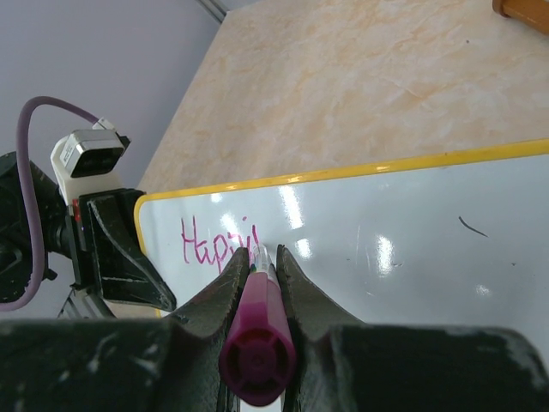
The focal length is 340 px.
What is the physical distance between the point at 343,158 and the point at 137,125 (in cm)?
55.8

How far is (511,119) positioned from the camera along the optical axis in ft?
1.005

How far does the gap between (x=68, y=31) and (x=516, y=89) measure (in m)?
0.754

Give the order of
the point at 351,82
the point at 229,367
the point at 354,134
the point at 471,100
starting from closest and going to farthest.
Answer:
the point at 229,367 < the point at 471,100 < the point at 354,134 < the point at 351,82

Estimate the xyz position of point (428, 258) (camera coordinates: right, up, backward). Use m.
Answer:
(0.070, -0.023, -0.153)

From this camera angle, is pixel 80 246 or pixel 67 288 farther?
pixel 67 288

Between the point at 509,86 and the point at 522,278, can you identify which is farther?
the point at 509,86

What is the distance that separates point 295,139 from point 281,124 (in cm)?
4.9

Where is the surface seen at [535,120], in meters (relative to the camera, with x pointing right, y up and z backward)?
(0.231, 0.078, -0.293)

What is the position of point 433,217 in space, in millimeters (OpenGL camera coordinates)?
(71, -4, -148)

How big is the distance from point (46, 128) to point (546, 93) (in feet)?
2.581

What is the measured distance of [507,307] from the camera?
136 mm

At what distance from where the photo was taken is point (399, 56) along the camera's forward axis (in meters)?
0.419

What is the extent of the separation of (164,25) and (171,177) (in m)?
0.376

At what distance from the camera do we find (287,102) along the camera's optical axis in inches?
20.72

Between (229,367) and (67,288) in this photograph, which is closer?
(229,367)

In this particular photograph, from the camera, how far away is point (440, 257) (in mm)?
150

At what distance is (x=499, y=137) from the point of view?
30.7cm

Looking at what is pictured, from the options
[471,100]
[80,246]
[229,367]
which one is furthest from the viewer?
[471,100]

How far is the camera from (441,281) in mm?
151

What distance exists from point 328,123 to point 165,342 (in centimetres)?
44.5

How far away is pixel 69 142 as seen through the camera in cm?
29.2

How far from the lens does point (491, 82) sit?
0.332 m
